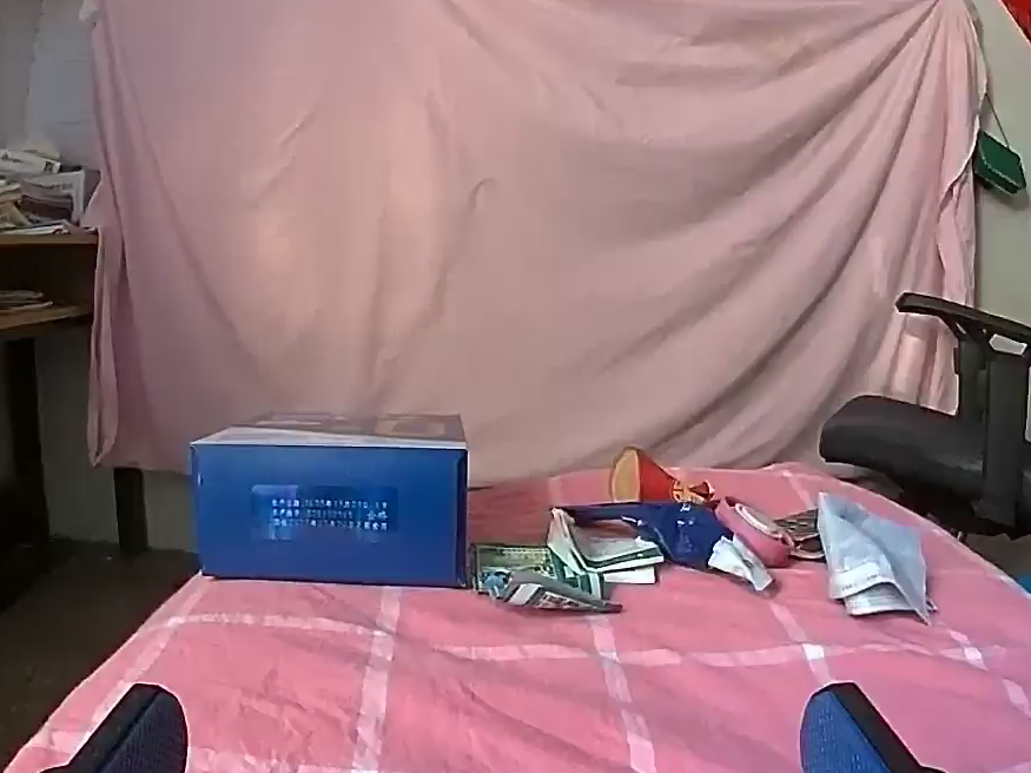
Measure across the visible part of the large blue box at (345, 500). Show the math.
Physical span ≈ 14.1 cm
Opposite edges: (193, 500), (466, 500)
Apparent span = 466 − 193 = 273 px
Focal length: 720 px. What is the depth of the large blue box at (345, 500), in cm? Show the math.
Distance from the camera = focal length × physical span / apparent span = 720 × 14.1 / 273 = 37.2 cm
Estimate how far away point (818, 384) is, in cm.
133.4
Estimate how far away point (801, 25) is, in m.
1.155
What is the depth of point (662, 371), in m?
1.352
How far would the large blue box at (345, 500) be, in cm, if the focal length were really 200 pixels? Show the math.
Distance from the camera = focal length × physical span / apparent span = 200 × 14.1 / 273 = 10.3 cm
